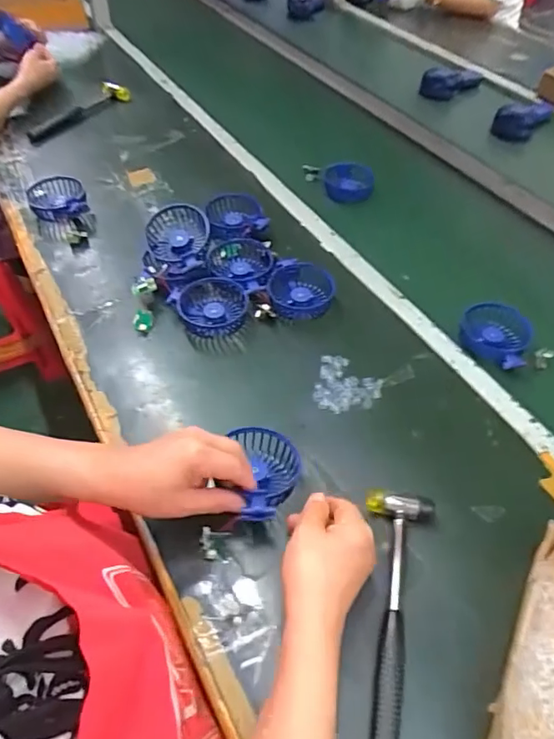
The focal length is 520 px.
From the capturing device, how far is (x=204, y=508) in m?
0.450

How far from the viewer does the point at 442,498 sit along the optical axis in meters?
0.524

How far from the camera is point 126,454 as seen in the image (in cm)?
44.6

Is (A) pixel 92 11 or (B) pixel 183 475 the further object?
(A) pixel 92 11

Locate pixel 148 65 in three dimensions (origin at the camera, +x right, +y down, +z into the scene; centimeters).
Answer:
(-25.1, -59.7, 101.7)

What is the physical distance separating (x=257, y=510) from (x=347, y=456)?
133 millimetres

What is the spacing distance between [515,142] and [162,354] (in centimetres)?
89.4

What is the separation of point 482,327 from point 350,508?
1.169ft

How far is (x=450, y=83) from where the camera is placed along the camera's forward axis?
1.212m

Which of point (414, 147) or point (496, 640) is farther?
point (414, 147)

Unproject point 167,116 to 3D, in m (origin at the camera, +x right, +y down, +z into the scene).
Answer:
(-0.200, -0.462, 0.944)

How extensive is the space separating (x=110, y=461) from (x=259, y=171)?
0.612m

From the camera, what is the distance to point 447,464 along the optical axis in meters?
0.551

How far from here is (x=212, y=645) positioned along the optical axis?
17.21 inches

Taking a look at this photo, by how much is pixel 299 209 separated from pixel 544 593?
0.606 m

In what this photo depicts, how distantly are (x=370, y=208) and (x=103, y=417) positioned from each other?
0.587 m

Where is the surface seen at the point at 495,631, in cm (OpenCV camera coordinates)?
(18.8, 22.6, 44.7)

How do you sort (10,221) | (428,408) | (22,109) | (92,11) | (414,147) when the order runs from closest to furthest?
(428,408), (10,221), (22,109), (414,147), (92,11)

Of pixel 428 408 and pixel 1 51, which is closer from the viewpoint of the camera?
pixel 428 408

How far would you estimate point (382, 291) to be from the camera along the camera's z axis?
715 mm

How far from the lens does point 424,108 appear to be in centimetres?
125.8

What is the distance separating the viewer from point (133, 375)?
63.2 centimetres

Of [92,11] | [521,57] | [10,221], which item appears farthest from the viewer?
[521,57]
